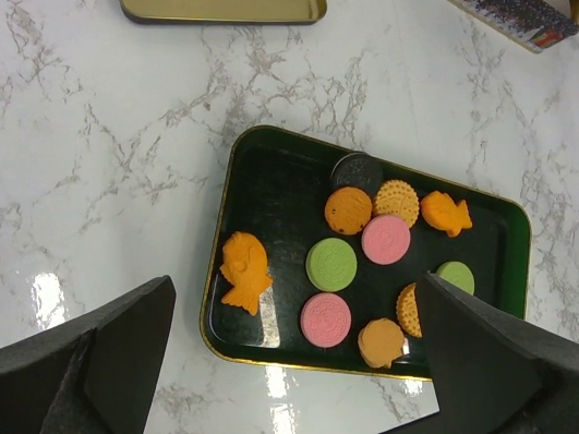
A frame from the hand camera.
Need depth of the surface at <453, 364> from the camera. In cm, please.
11.3 cm

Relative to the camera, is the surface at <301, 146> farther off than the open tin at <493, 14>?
nope

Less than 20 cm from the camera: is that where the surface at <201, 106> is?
nope

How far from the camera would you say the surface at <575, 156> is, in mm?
499 mm

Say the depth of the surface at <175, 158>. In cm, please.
33.3 cm

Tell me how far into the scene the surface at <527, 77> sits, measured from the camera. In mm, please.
485 mm

